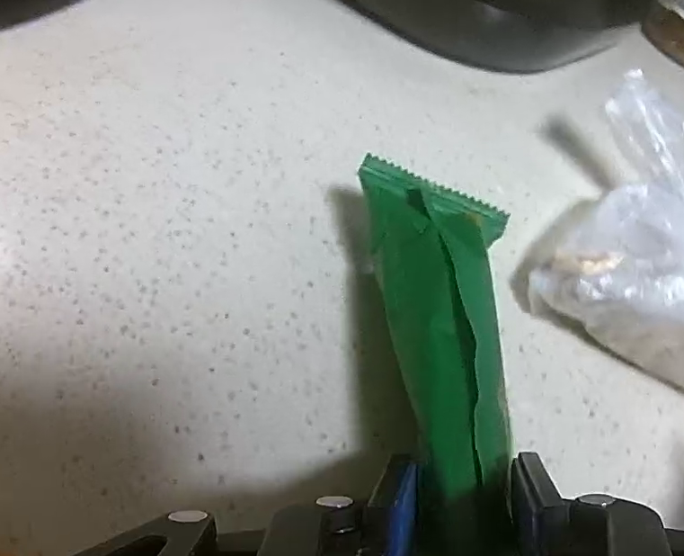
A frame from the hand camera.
Tell me the distance between point <582, 440> and point <146, 253>. Measure in m.
Approximately 0.160 m.

Tell me the distance between point <19, 463> and point <40, 14>. Measure in m.
Approximately 0.229 m.

Tell me the distance between point <123, 184> and point <591, 28>. Measure in m.
Approximately 0.256 m.

Find the depth of point <123, 184>. Measure in m.
0.235 m or so.

closest to cam between point <146, 253> and point <40, 14>?
Going with point <146, 253>.

